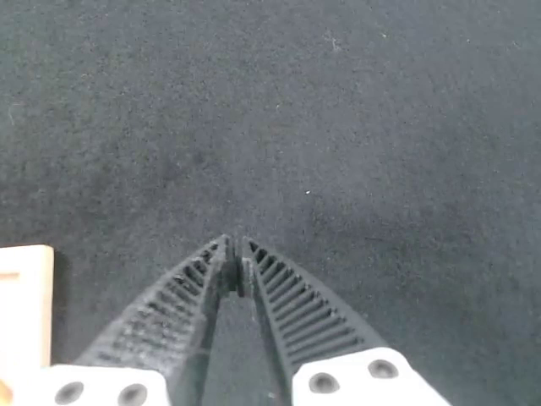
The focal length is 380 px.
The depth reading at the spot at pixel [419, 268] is 173 mm.
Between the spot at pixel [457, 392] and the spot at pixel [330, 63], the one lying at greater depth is the spot at pixel [330, 63].
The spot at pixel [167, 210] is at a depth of 176 mm.
